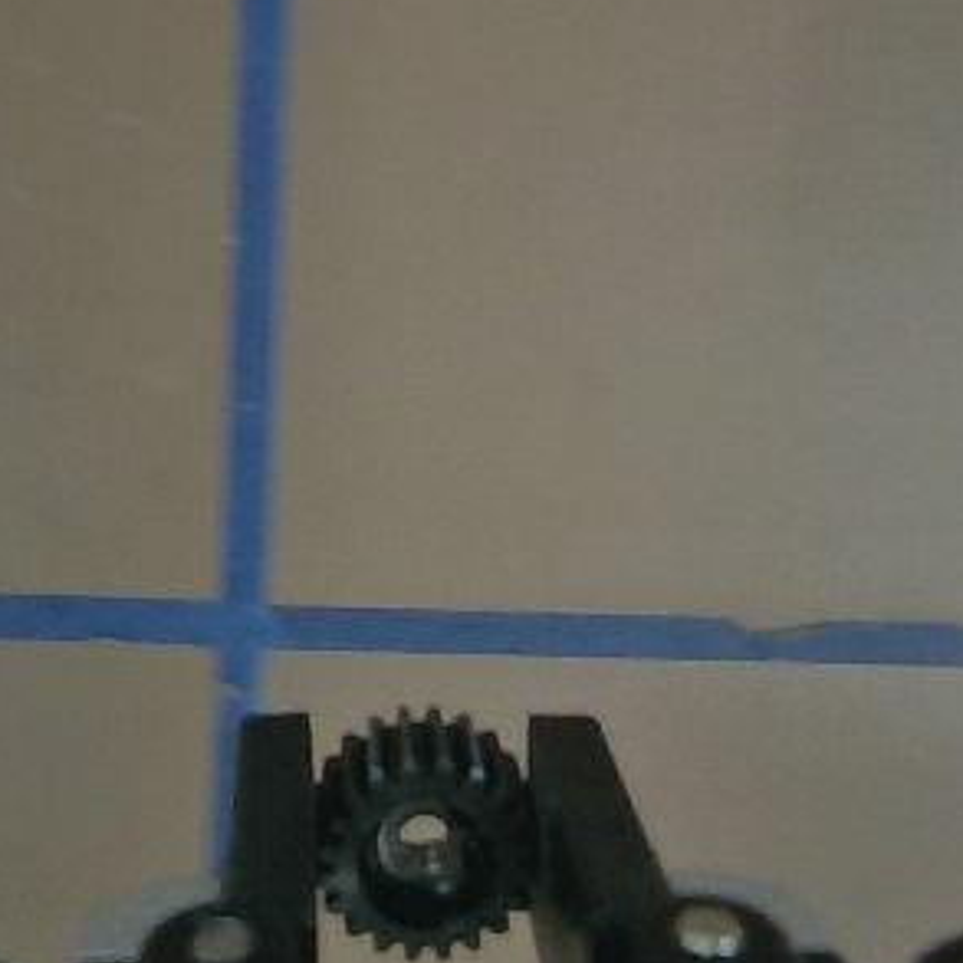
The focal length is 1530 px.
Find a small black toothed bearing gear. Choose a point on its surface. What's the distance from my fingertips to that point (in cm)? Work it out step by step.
Where the fingertips would meet: pixel (418, 813), depth ≈ 16.0 cm
Small black toothed bearing gear: pixel (455, 879), depth ≈ 13.5 cm
Forward = object depth − fingertip depth = 13.5 − 16.0 = -2.5 cm
Right of the fingertips ≈ 0.1 cm
Down from the fingertips ≈ -0.3 cm
Total distance = √(forward² + right² + down²) = √((-2.5)² + 0.1² + (-0.3)²) = 2.5 cm
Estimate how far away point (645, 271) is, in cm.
31.2
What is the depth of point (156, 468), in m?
0.312
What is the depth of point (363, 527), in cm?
31.8
